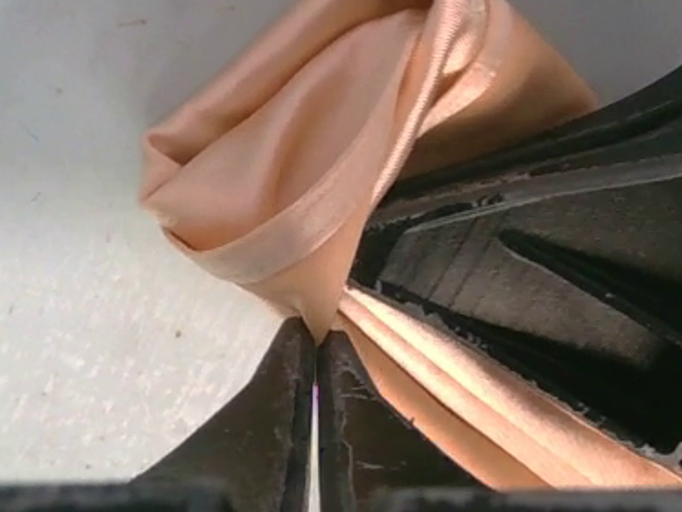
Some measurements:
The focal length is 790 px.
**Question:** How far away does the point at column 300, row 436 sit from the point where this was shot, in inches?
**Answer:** It's about 3.7 inches away.

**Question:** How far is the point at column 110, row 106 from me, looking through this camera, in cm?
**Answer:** About 15.0 centimetres from the camera.

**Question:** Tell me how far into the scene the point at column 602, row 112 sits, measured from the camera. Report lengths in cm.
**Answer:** It's about 16.1 centimetres away.

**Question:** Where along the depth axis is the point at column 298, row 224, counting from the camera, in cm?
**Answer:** 14.0 centimetres.

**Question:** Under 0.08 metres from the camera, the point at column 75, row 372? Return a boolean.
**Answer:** False

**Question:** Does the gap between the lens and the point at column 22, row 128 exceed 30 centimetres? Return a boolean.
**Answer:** False

